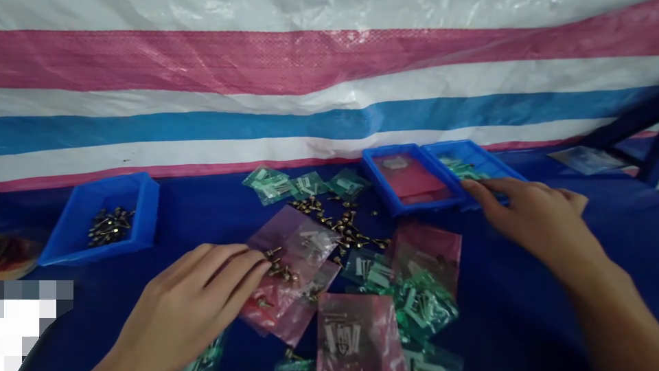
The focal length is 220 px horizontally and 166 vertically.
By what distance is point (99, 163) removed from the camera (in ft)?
1.07

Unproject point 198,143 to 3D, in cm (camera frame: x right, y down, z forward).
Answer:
(-22.6, -9.5, 33.8)

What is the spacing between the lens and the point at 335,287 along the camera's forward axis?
271 mm

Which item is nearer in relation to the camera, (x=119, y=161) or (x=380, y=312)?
(x=380, y=312)

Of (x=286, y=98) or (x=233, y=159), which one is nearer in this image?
(x=286, y=98)

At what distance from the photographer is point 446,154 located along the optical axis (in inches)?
16.44

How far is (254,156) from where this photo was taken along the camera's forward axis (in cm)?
37.0

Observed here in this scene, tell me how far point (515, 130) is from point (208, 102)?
515 mm

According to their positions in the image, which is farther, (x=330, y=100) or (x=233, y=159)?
(x=233, y=159)

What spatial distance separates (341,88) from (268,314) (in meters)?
0.35

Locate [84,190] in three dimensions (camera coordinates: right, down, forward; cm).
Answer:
(-36.5, 1.2, 28.3)

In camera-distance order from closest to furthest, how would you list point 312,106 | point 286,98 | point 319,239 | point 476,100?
point 286,98 < point 312,106 < point 319,239 < point 476,100

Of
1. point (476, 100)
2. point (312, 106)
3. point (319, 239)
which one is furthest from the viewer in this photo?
point (476, 100)

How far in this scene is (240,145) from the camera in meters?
0.35

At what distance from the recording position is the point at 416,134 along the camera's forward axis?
387mm

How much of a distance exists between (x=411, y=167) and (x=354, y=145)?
0.10 metres

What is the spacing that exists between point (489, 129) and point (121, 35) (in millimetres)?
530

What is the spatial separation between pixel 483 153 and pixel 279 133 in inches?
13.40

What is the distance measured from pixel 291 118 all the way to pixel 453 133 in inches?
11.42

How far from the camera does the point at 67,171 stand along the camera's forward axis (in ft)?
1.05

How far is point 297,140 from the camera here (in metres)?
0.36

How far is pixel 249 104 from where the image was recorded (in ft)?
0.78

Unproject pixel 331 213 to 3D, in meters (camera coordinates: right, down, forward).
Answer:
(0.001, 0.054, 0.331)
